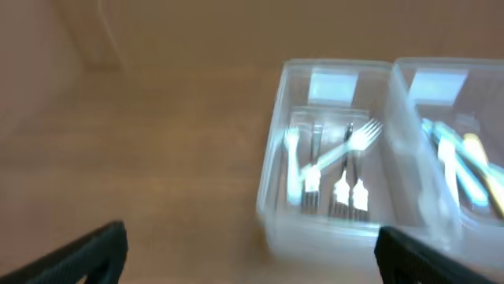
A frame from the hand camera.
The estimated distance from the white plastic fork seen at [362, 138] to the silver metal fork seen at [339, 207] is 15 cm.
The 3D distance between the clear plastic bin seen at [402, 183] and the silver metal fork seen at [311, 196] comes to 14 cm.
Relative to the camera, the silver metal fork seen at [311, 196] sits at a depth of 37 cm.
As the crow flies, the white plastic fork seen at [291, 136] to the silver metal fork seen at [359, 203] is 15 cm.
